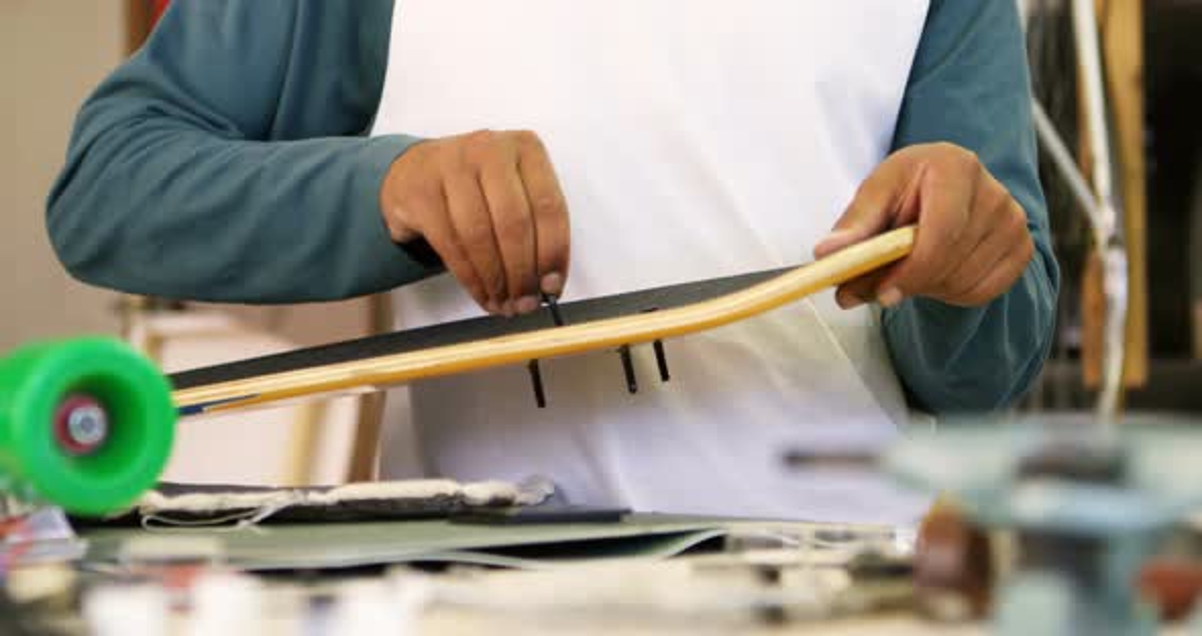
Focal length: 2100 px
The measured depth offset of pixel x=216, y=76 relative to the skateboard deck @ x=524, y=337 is 0.37m.
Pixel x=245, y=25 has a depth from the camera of 1.56m.
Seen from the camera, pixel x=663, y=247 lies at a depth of 1.56m.
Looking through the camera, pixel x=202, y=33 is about 1.56m away.
